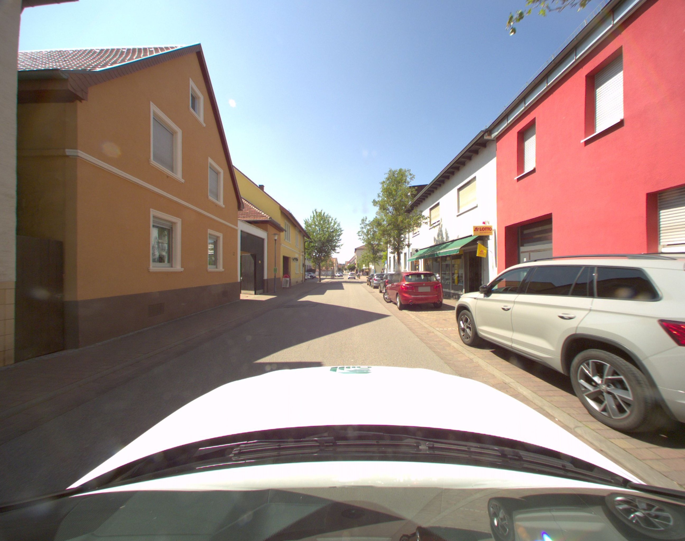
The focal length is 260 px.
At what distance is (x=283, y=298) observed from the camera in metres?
14.8

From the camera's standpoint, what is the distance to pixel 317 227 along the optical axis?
43.4 m

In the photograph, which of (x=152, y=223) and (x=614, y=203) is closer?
(x=614, y=203)

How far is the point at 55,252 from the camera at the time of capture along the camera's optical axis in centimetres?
509

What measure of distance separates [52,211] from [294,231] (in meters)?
26.1

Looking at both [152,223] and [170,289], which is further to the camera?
[170,289]

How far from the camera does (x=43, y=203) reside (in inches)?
210

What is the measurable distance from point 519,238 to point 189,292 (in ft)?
40.7

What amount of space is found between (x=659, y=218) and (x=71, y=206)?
38.6 feet

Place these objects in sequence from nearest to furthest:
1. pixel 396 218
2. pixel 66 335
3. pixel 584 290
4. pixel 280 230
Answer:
pixel 584 290 → pixel 66 335 → pixel 396 218 → pixel 280 230

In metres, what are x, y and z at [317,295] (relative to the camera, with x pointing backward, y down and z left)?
(-15.76, 1.62, 1.84)

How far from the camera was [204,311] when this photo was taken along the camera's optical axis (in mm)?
8879

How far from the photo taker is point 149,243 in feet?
24.2

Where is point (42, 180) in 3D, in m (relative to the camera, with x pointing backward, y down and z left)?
(-5.32, -1.82, 6.32)

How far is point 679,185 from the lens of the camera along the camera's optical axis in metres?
4.70

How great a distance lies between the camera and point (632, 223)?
5.26 meters

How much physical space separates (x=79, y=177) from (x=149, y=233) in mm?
2205

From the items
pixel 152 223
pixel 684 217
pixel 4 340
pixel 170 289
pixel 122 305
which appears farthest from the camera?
pixel 170 289

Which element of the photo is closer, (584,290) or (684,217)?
(584,290)

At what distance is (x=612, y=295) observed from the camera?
2.43 metres

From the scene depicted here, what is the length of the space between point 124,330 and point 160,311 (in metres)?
2.10

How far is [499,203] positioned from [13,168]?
13.0 metres

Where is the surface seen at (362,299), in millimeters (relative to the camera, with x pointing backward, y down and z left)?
(-13480, 1597, -829)
